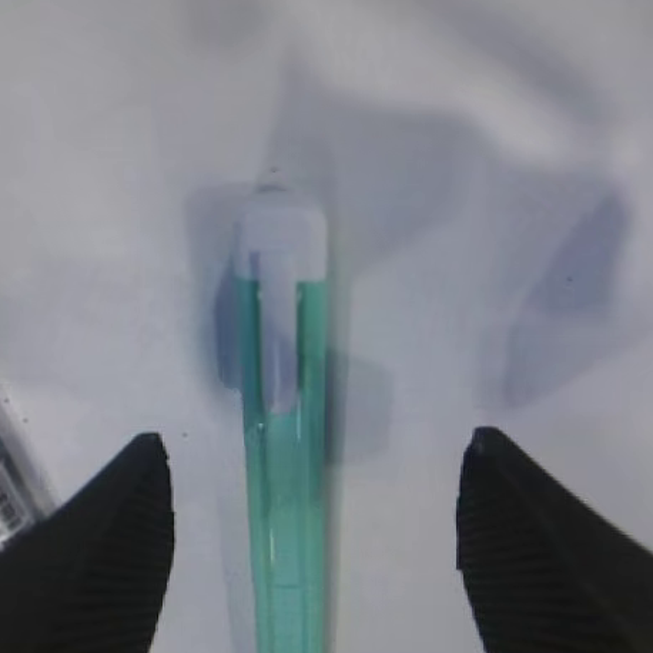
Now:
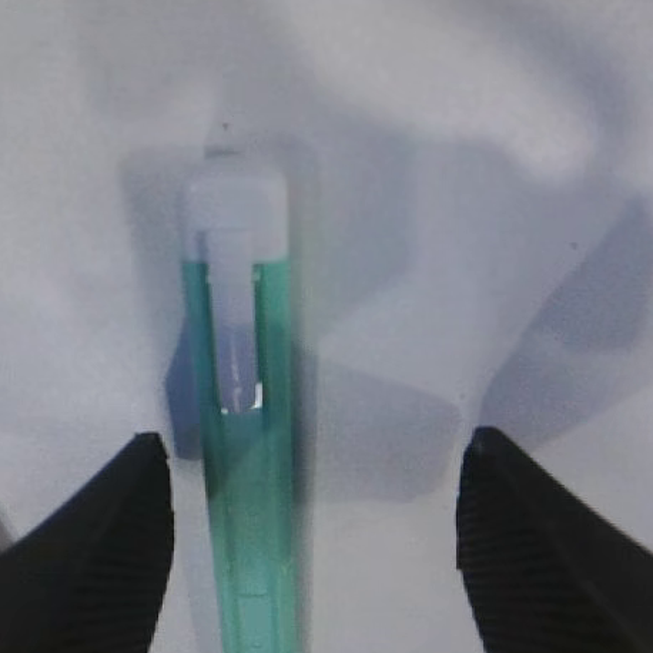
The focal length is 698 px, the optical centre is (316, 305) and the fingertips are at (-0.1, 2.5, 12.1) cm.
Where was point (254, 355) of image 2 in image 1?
[295, 364]
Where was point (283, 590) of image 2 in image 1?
[313, 580]
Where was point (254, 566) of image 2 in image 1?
[287, 557]
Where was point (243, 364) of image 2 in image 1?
[285, 371]
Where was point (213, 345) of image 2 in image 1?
[259, 353]
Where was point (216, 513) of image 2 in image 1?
[254, 506]
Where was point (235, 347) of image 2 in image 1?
[279, 355]
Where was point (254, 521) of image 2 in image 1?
[288, 514]
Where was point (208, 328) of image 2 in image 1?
[257, 338]
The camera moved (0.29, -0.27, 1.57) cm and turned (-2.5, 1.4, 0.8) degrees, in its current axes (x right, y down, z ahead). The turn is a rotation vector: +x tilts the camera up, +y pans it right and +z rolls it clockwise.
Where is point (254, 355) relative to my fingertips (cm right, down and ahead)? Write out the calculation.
Match in image 1: (295, 364)
Lens distortion: small
Corrected for the turn = (295, 364) rotated by (2.5, -1.4, -0.8) degrees = (279, 334)
Disparity in x = 279 - 254 = 25 px
Pixels from centre = 279 - 316 = -37 px
Depth = (focal length * move right - pixels from centre * move ahead) / disparity = (698 * 0.29 - (-37) * 1.57) / 25 = (202.42 - (-58.09)) / 25 = 260.51 / 25 = 10.4 cm
Right of the camera = (x - centre x) * depth / focal length = (254 - 316) * 10.4 / 698 = -0.9 cm
Down from the camera = (y - centre y) * depth / focal length = (355 - 305) * 10.4 / 698 = 0.7 cm
From the fingertips = (right, down, depth) - fingertips = (-0.9, 0.7, 10.4) - (-0.1, 2.5, 12.1) = (-0.8, -1.8, -1.7) cm
Between the fingers? no
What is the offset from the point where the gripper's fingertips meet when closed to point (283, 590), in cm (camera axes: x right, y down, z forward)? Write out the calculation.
Match in image 1: (313, 580)
Lens distortion: small
Corrected for the turn = (313, 580) rotated by (2.5, -1.4, -0.8) degrees = (300, 546)
Disparity in y = 546 - 590 = -44 px
Pixels from centre = 546 - 305 = 241 px
Depth = (focal length * move down - pixels from centre * move ahead) / disparity = (698 * (-0.27) - 241 * 1.57) / (-44) = (-188.46 - 378.37) / (-44) = -566.83 / (-44) = 12.9 cm
Right of the camera = (x - centre x) * depth / focal length = (283 - 316) * 12.9 / 698 = -0.6 cm
Down from the camera = (y - centre y) * depth / focal length = (590 - 305) * 12.9 / 698 = 5.3 cm
From the fingertips = (right, down, depth) - fingertips = (-0.6, 5.3, 12.9) - (-0.1, 2.5, 12.1) = (-0.5, 2.8, 0.8) cm
Between the fingers? no
